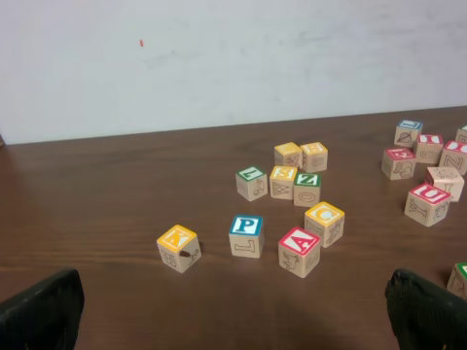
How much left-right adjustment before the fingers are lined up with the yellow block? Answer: Looks like 2.0 inches left.
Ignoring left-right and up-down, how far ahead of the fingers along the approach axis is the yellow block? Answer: About 6.7 inches.
